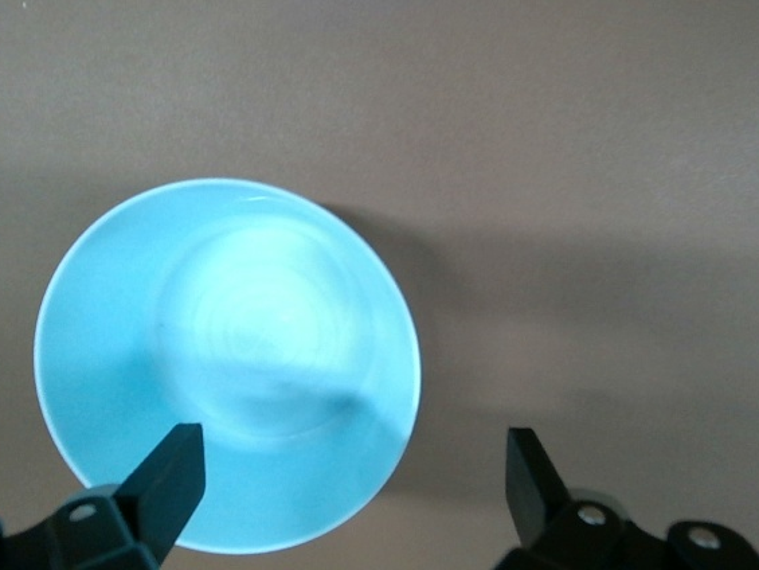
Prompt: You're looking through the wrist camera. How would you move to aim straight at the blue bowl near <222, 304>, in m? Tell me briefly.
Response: Go 0.053 m left and 0.035 m up.

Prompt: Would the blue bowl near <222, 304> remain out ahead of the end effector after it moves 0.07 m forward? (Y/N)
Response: N

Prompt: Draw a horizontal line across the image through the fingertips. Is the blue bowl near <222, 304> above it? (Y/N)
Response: Y.

